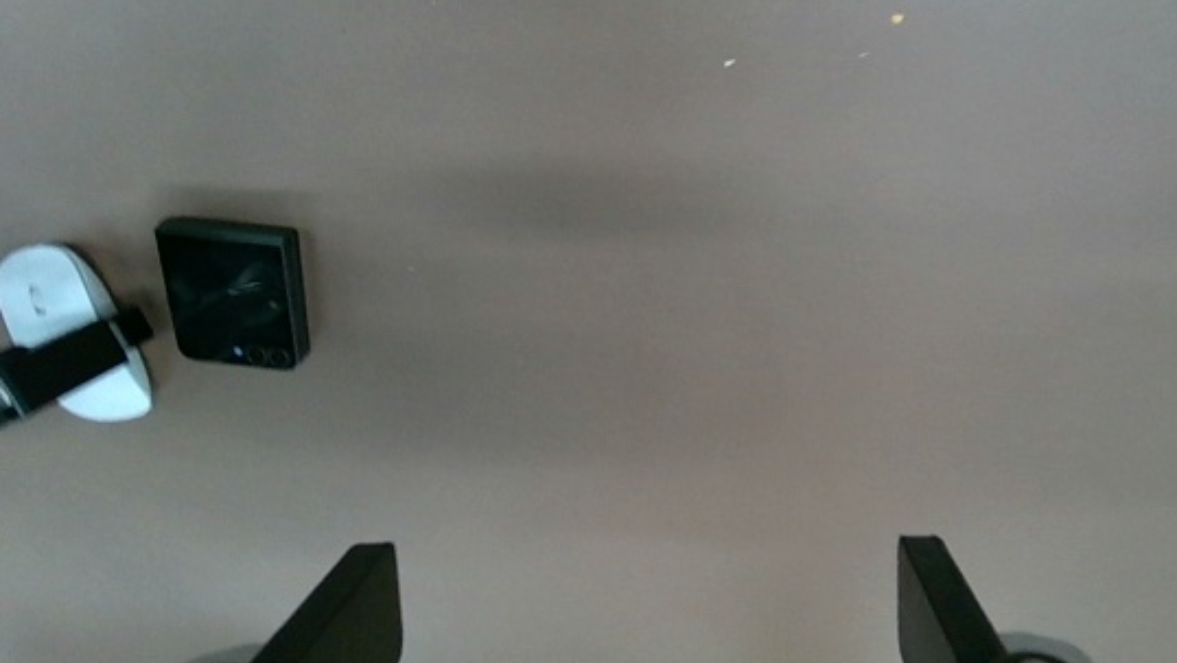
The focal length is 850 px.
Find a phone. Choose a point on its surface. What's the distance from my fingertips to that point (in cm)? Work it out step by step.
Where the fingertips would meet: at (649, 554), depth ≈ 16.4 cm
Phone: at (235, 292), depth ≈ 46.2 cm
Ahead = object depth − fingertip depth = 46.2 − 16.4 = 29.8 cm
Right of the fingertips ≈ -24.7 cm
Down from the fingertips ≈ -3.5 cm
Straight-line distance = √(ahead² + right² + down²) = √(29.8² + (-24.7)² + (-3.5)²) = 38.9 cm
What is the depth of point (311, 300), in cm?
47.6
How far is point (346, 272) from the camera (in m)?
0.467
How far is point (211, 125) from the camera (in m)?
0.440
